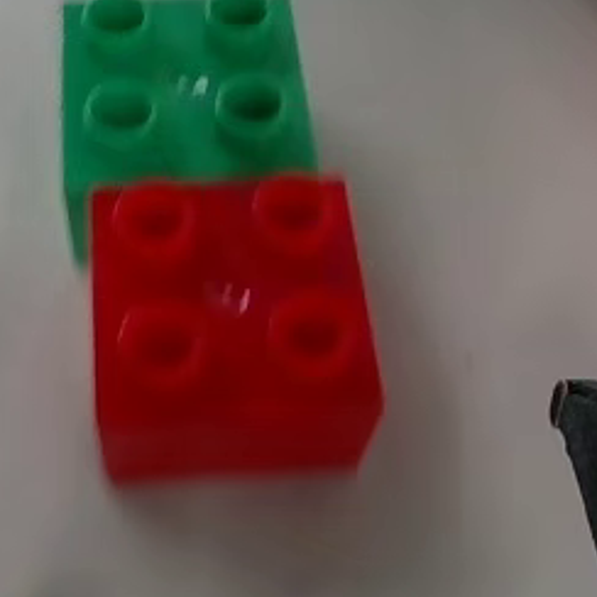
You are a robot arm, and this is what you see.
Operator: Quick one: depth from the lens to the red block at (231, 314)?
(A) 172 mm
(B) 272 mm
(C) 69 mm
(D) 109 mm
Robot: D
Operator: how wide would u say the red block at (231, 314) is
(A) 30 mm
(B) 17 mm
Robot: A
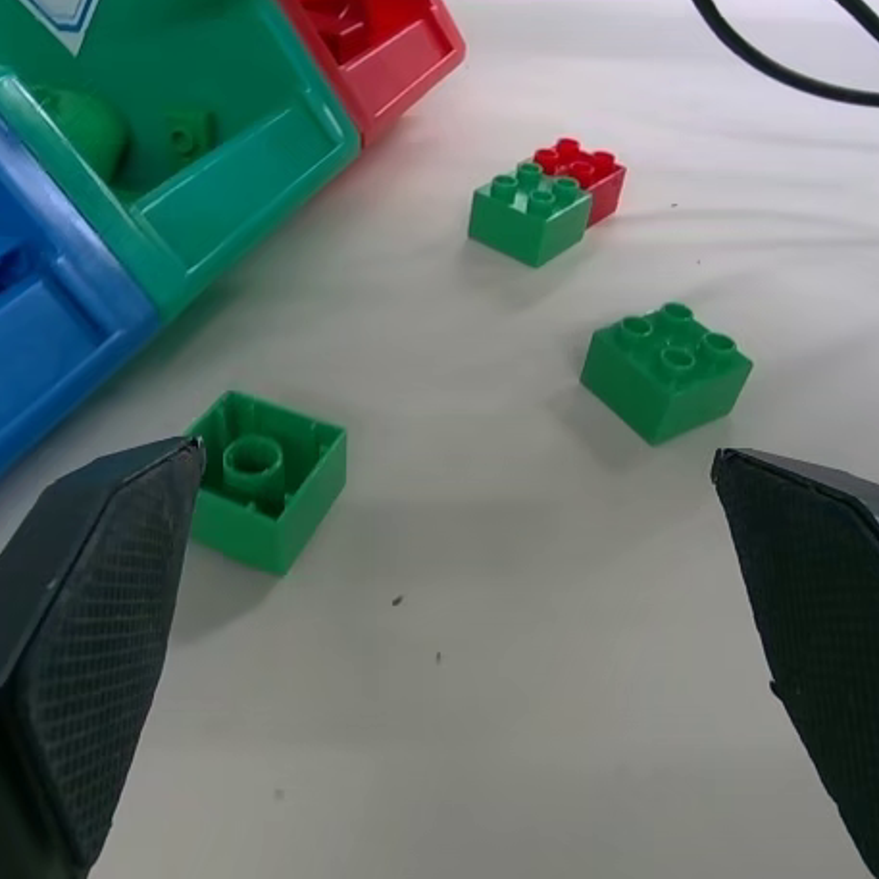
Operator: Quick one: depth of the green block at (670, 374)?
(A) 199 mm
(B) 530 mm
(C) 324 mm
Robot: A
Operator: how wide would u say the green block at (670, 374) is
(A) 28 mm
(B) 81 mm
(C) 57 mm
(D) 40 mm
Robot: D
